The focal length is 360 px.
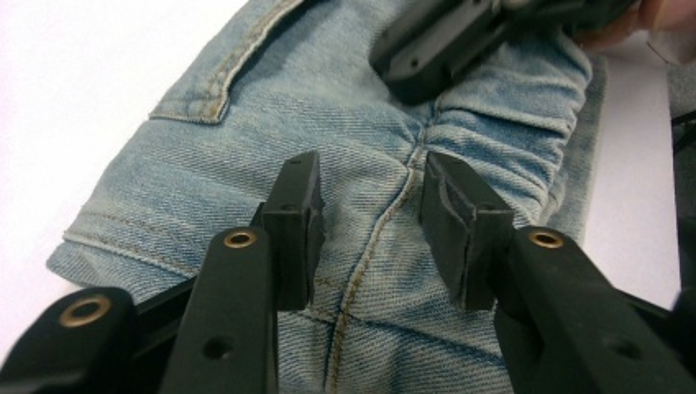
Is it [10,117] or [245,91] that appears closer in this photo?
[245,91]

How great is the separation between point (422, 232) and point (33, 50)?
267 mm

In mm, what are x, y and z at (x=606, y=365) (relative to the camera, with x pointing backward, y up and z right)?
(-46, -22, 34)

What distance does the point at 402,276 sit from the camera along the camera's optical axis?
0.337 feet

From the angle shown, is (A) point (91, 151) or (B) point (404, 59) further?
(A) point (91, 151)

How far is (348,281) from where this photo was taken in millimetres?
101

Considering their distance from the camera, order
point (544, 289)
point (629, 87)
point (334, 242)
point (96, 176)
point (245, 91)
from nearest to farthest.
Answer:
point (544, 289), point (334, 242), point (245, 91), point (96, 176), point (629, 87)

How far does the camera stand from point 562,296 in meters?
0.06

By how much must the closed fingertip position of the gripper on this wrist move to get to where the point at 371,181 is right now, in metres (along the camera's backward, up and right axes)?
(-0.004, 0.007, -0.002)

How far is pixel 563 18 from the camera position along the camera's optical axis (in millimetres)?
115

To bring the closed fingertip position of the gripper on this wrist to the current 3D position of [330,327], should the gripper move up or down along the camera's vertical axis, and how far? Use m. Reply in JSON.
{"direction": "down", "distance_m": 0.034}

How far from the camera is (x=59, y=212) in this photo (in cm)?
15.7

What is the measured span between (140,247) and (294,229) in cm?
5.3

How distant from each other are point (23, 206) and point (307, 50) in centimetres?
14.6

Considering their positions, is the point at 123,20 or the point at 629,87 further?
the point at 123,20

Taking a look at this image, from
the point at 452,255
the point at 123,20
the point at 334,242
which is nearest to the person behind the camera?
the point at 452,255

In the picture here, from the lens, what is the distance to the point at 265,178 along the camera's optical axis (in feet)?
0.37

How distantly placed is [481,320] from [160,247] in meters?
0.09

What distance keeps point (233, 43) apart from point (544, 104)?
12.3 cm

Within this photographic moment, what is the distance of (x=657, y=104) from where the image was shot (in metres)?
0.19

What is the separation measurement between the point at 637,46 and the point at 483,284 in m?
0.23

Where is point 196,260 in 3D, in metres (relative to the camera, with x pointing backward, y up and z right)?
(-0.099, -0.018, -0.042)

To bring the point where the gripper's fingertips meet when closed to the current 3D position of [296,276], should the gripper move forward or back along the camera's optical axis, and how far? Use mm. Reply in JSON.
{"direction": "back", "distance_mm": 31}

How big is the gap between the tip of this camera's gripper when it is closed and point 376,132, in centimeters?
3.2

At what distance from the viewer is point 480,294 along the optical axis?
0.08 meters

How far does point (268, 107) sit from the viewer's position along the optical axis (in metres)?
0.14

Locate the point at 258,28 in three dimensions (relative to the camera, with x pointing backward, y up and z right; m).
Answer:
(-0.150, 0.071, -0.038)
